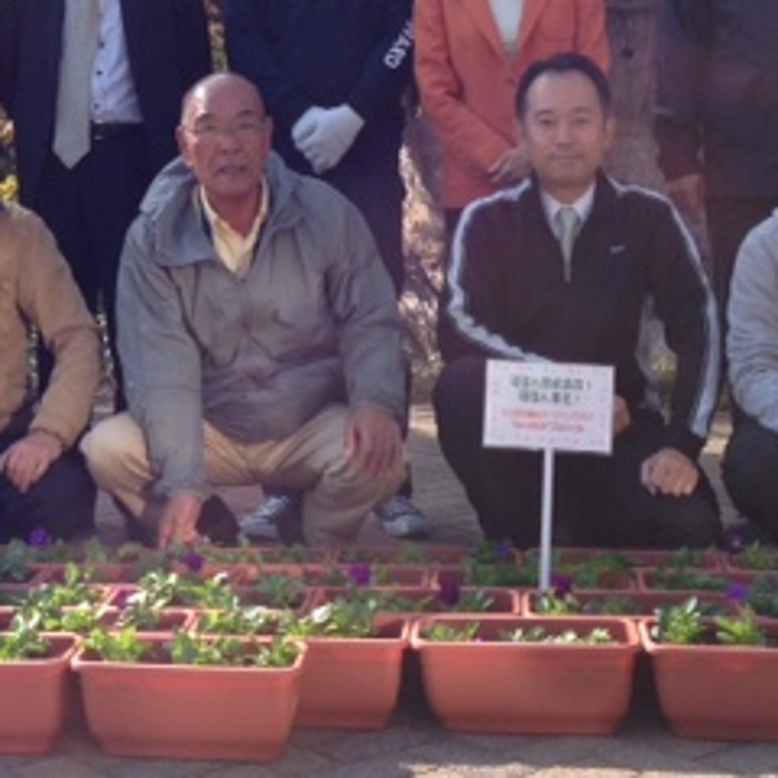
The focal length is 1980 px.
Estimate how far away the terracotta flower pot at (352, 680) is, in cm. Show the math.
Edges: (383, 616), (383, 728)
Physical span ≈ 19.9 cm
Span in pixels = 728 - 616 = 112 px
Distance = focal length * physical span / span in pixels = 1980 * 19.9 / 112 = 351.8 cm
